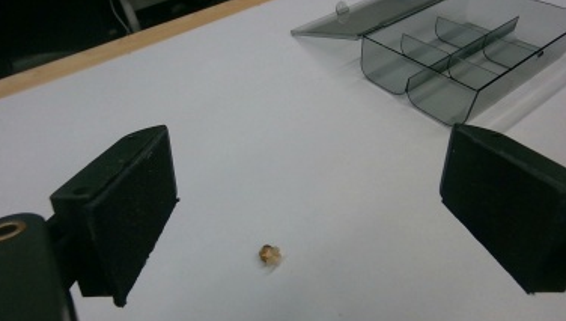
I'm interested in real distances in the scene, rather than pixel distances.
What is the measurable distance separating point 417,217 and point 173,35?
1.375ft

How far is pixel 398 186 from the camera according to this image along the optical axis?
0.250 m

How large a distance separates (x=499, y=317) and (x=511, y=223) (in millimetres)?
145

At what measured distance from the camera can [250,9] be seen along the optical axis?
49.5 centimetres

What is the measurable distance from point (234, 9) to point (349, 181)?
0.383 metres

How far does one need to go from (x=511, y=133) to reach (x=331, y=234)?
0.183 meters

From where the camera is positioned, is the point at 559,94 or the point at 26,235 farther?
the point at 559,94

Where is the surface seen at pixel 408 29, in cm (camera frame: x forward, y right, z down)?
(35.5, 13.8, -14.4)

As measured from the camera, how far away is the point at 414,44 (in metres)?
0.370

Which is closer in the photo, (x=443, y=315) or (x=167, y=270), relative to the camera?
(x=443, y=315)

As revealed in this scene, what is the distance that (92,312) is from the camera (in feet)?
0.673

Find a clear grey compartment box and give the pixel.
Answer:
[462, 50]

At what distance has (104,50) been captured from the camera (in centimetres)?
48.1

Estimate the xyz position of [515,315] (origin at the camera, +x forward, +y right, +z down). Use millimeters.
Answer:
(182, 130, 87)

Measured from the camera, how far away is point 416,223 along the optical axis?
8.94 inches

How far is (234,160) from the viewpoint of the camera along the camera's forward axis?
0.284 m

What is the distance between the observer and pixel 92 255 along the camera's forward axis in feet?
0.215

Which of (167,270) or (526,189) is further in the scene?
(167,270)
